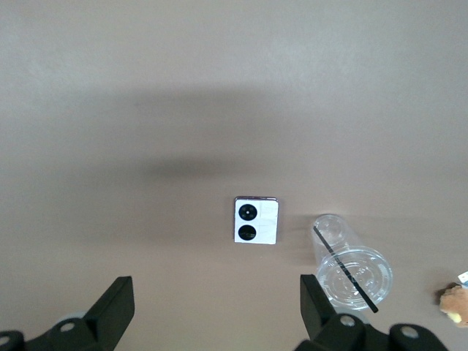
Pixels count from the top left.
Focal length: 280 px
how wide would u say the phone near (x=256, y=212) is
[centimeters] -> 8 cm.
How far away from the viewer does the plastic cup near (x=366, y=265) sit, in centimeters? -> 37 cm.
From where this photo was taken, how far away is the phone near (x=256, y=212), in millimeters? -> 490 mm.
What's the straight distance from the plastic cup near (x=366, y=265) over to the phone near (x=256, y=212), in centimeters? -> 19 cm.
